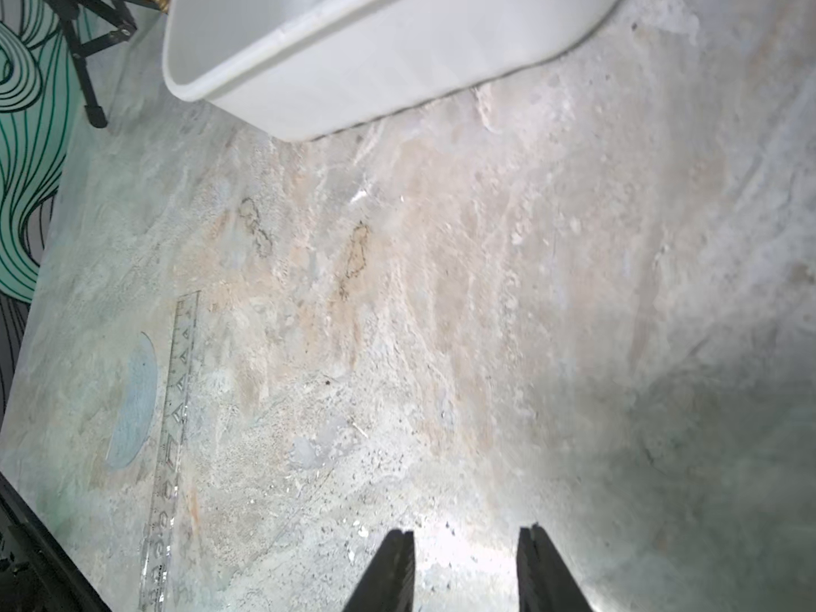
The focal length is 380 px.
> Depth to the long straight ruler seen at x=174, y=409, please.
26.7 cm
> Camera view: the long straight ruler left or right of the gripper?
Left
